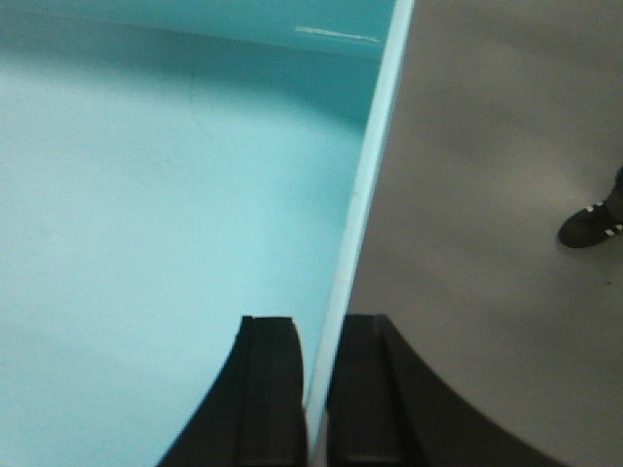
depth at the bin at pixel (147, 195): 209 mm
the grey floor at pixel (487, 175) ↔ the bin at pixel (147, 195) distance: 1126 mm
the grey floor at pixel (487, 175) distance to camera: 1208 mm
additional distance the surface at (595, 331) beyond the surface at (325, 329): 1052 mm
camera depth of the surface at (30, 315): 208 mm
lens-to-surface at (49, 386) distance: 202 mm
